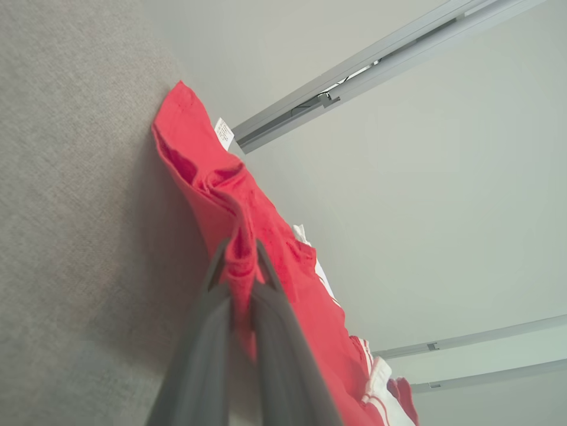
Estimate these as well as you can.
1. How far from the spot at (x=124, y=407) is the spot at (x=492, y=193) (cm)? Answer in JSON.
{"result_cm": 86.9}
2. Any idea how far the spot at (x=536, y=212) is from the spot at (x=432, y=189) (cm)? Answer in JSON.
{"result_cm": 27.9}
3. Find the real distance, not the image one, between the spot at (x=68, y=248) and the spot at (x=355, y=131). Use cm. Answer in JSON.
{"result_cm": 63.7}
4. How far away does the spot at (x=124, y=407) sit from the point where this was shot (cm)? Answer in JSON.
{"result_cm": 10.7}
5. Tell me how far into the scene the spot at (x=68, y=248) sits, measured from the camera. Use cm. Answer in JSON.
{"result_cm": 11.1}
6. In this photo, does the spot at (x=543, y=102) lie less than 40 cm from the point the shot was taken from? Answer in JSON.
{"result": false}
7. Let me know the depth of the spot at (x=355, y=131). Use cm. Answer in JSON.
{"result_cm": 66.7}
